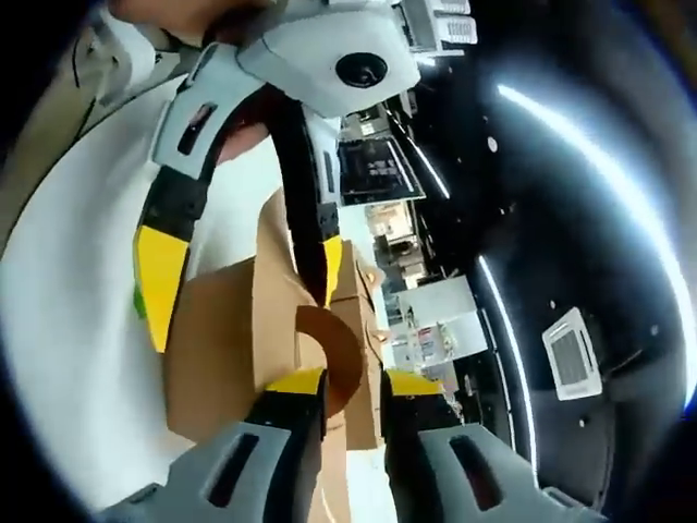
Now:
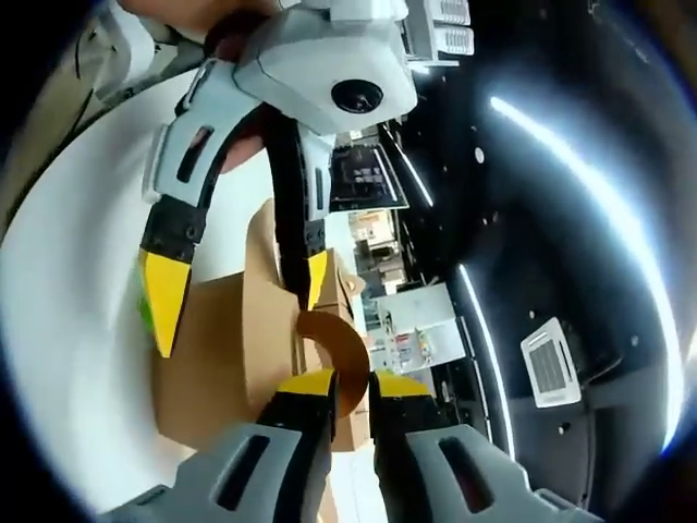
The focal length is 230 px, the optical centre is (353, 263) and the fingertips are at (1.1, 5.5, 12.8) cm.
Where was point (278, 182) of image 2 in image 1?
[286, 167]
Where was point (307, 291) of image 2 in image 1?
[324, 278]
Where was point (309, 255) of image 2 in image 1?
[324, 239]
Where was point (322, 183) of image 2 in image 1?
[332, 166]
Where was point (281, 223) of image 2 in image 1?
[292, 210]
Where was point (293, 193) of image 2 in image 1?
[303, 177]
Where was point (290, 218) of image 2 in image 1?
[301, 204]
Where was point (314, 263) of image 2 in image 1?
[329, 247]
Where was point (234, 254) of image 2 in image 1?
[247, 247]
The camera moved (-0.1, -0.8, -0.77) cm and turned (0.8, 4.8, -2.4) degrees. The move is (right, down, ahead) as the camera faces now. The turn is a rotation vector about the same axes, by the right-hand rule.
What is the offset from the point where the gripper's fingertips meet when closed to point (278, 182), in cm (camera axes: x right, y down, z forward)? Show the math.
Match in image 1: (286, 167)
Lens distortion: too large to triangulate
Depth ≈ 13.5 cm
Right of the camera ≈ -4.8 cm
Down from the camera ≈ -5.2 cm
From the fingertips = (right, down, depth) − fingertips = (-4.8, -5.2, 13.5) − (1.1, 5.5, 12.8) = (-5.9, -10.7, 0.7) cm
Between the fingers? no
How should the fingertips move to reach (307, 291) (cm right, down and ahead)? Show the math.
Match in image 1: (324, 278)
Lens distortion: small
Without the rotation = (324, 278) rotated by (-0.8, -4.8, 2.4) degrees = (303, 280)
Shift in y = 280 − 291 = -11 px
Pixels from centre = 280 − 263 = 17 px
Depth = (focal length × move down − pixels from centre × move ahead) / shift = (230 × (-0.8) − 17 × (-0.77)) / (-11) = (-184 − (-13.09)) / (-11) = -170.91 / (-11) = 15.5 cm
Right of the camera = (x − centre x) × depth / focal length = (307 − 353) × 15.5 / 230 = -3.1 cm
Down from the camera = (y − centre y) × depth / focal length = (291 − 263) × 15.5 / 230 = 1.9 cm
From the fingertips = (right, down, depth) − fingertips = (-3.1, 1.9, 15.5) − (1.1, 5.5, 12.8) = (-4.2, -3.6, 2.7) cm
Between the fingers? no
